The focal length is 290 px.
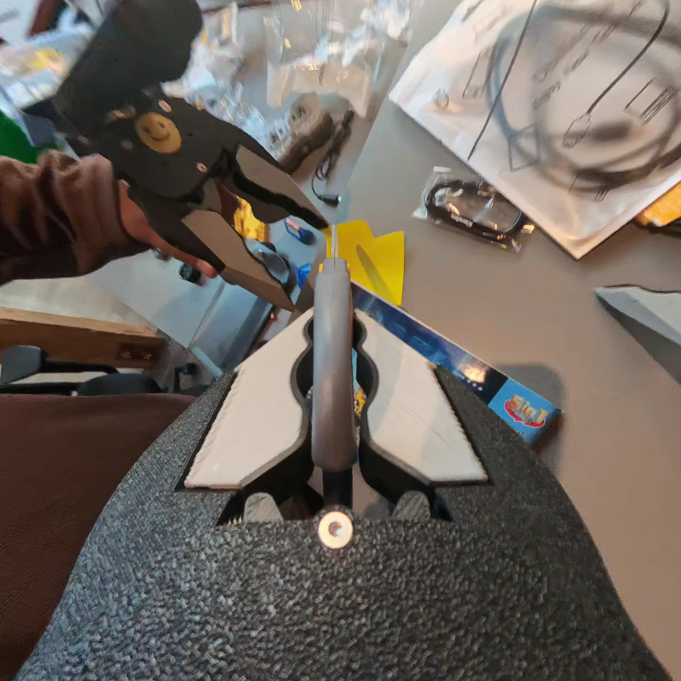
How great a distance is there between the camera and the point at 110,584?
0.157ft

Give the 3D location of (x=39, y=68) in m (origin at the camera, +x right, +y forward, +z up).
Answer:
(-0.578, 0.567, 0.525)

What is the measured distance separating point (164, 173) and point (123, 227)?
0.09 metres

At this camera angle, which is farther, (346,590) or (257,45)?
(257,45)

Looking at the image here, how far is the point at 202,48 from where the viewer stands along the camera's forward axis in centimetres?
56.9

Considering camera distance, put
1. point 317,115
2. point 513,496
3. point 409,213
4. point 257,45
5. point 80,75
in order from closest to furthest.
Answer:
point 513,496 < point 80,75 < point 409,213 < point 317,115 < point 257,45

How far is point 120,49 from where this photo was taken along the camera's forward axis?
127mm

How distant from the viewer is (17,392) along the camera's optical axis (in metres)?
0.92

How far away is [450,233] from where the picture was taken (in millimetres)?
239

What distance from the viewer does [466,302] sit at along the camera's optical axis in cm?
22.7

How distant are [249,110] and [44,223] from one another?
37.7 centimetres

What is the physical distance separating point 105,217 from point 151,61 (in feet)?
0.51

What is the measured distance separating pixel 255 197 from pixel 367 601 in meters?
0.28

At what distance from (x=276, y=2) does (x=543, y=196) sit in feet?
1.28

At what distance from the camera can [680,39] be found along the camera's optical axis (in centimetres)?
17.0

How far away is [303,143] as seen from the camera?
0.40 m

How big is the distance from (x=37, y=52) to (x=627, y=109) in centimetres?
99.8

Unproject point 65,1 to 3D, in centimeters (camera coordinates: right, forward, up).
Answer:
(-78.9, 85.0, 97.8)

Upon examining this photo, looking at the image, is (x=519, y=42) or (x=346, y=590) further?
(x=519, y=42)

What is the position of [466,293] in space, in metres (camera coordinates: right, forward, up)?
(0.098, 0.228, 0.036)

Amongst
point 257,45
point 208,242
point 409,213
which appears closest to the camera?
point 208,242

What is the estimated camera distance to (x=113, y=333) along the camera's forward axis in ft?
4.50
